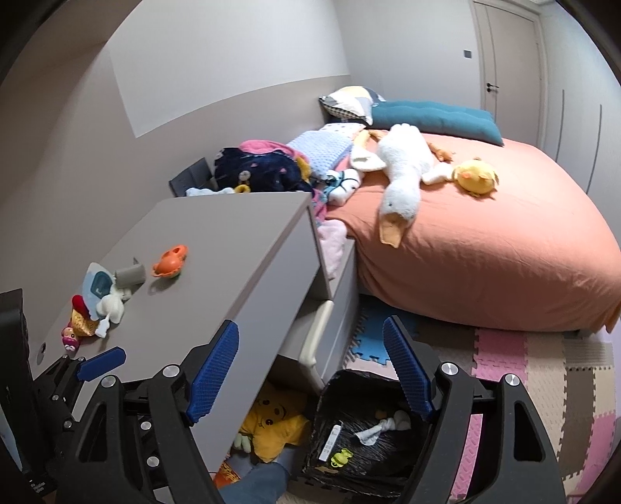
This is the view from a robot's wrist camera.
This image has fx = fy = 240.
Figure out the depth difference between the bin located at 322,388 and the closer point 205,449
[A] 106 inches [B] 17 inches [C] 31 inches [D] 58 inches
[B] 17 inches

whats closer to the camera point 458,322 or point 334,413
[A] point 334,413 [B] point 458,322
[A] point 334,413

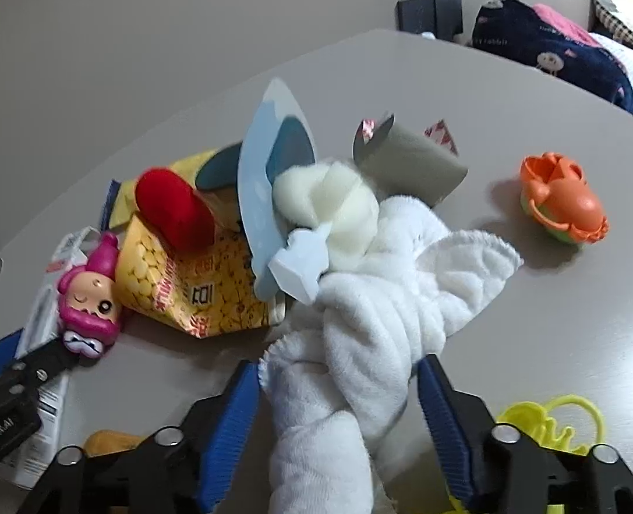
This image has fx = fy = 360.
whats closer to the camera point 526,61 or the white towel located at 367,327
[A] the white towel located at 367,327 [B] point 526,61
[A] the white towel located at 367,327

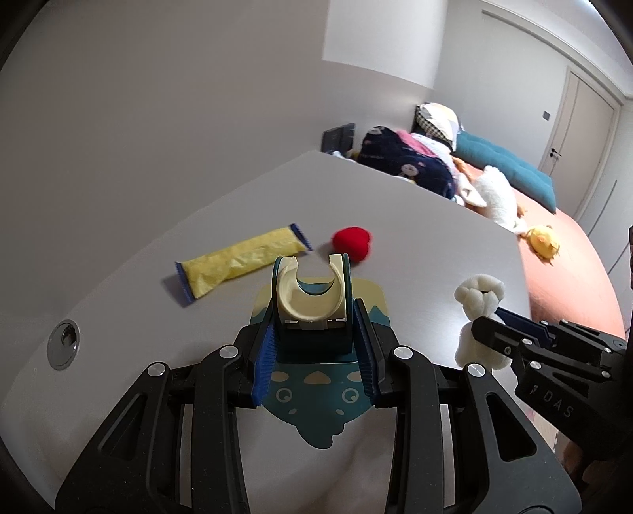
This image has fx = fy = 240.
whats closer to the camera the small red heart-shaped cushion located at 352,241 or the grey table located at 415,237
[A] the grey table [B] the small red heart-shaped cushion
[B] the small red heart-shaped cushion

